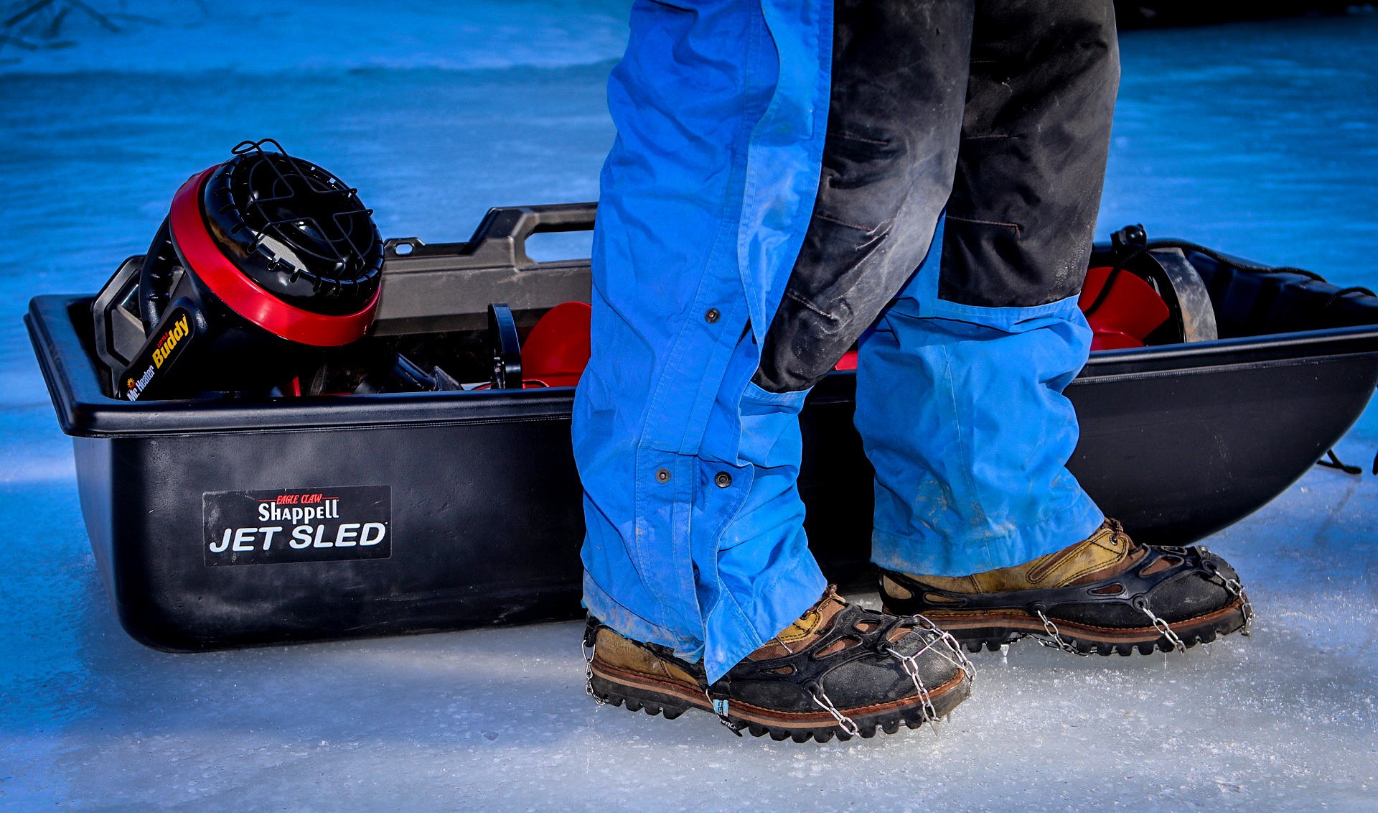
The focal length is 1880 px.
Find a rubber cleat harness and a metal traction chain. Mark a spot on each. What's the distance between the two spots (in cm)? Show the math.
Rubber cleat harness: at (797, 682), depth ~ 152.0 cm
Metal traction chain: at (937, 651), depth ~ 154.6 cm
Difference in the image plane ~ 11.9 cm
Depth difference = 154.6 - 152.0 = 2.6 cm
Total distance = sqrt(difference in the image plane**2 + depth difference**2) = sqrt(11.9**2 + 2.6**2) = 12.2 cm
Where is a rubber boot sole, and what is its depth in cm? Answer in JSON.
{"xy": [768, 718], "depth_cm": 152.3}
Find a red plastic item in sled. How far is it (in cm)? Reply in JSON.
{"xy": [1120, 309], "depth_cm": 203.3}
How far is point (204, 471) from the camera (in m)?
1.552
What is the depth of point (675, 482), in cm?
144.9
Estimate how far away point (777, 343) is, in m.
1.435
